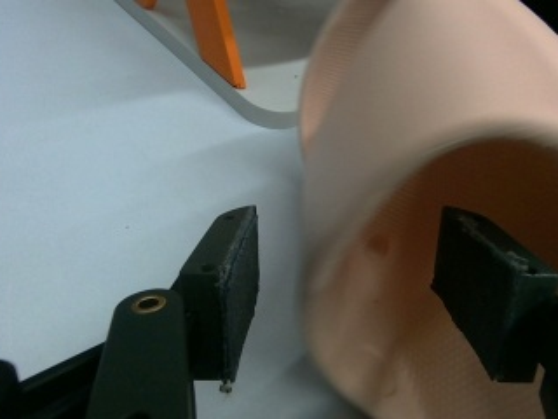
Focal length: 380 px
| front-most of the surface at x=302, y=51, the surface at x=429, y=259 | the surface at x=429, y=259 |
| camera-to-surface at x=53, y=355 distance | 5 inches |
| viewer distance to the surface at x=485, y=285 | 3 inches |
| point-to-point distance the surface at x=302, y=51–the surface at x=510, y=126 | 9 inches |
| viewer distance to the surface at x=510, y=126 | 3 inches |
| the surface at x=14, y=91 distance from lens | 8 inches |
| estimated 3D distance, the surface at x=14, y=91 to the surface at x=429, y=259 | 8 inches |
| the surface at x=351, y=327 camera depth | 4 inches |
